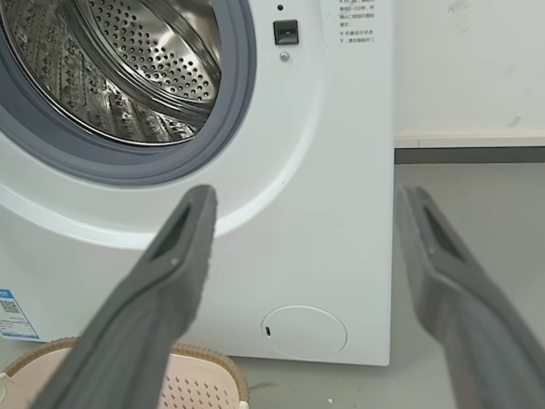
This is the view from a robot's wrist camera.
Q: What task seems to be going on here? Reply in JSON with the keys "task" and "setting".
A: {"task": "loading or unloading laundry", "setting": "in front of an open washing machine"}
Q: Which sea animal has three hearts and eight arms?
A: An octopus
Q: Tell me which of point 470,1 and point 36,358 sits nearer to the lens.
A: Point 36,358.
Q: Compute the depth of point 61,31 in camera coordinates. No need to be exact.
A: About 0.80m.
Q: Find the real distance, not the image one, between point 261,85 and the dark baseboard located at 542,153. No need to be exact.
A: About 0.85m.
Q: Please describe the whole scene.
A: A white front-loading washing machine stands on a grey floor with its round opening uncovered, showing a shiny drum. A light pink basket with a tan rim sits in front of it at the lower left. Two grey gripper fingers reach in from the bottom of the view, and a pale wall is at the upper right.
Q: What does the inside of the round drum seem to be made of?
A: It seems to be made of shiny metal with small holes in it.
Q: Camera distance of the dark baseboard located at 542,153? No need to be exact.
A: About 1.01m.
